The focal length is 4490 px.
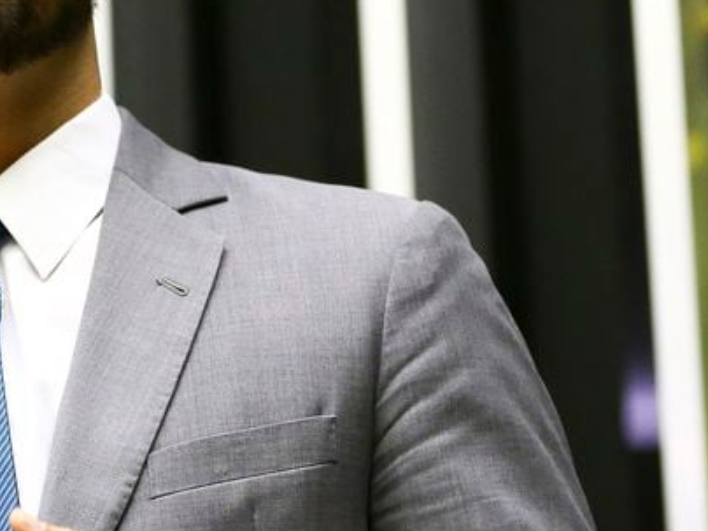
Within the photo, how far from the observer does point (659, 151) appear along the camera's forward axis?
18.4ft

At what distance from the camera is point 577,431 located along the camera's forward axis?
553 cm

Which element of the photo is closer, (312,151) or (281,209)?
(281,209)

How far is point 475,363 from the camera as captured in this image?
3.30 meters

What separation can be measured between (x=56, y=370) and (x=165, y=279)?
4.3 inches

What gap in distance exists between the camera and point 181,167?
365 cm

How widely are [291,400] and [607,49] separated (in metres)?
2.53

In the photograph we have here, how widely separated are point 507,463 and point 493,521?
0.07 m

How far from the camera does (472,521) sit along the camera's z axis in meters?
3.16

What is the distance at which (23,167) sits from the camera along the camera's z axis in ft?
11.8

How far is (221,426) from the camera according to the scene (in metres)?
3.19

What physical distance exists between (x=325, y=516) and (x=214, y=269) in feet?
0.98

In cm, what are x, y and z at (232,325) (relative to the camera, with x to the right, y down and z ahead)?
(-9, 4, 332)

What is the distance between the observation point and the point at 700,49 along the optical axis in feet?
18.6

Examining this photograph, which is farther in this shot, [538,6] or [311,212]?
[538,6]

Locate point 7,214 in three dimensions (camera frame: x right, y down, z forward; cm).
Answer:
(-27, -4, 355)

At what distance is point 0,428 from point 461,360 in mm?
341

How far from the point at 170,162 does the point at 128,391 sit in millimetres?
485

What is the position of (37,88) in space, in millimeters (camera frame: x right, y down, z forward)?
(-260, -146, 3692)

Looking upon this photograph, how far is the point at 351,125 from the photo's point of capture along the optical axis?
5721mm

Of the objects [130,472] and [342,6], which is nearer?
[130,472]
